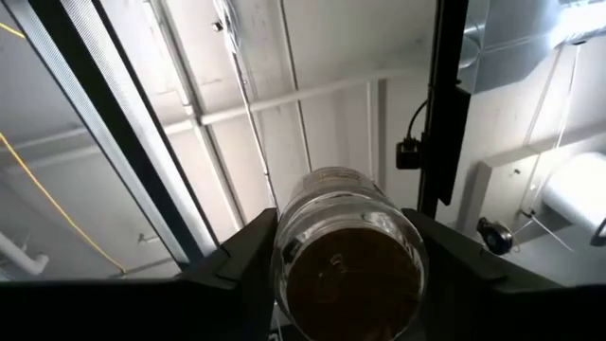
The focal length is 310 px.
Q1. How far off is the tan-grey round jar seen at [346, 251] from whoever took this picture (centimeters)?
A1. It's roughly 7.0 centimeters from the lens.

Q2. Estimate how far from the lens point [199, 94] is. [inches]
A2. The camera is 41.2 inches from point [199, 94].

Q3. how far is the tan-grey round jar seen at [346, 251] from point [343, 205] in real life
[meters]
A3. approx 0.012 meters

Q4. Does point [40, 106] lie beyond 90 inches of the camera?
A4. no

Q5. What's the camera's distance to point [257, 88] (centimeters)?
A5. Roughly 108.9 centimeters.

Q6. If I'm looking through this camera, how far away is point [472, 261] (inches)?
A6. The depth is 2.6 inches.

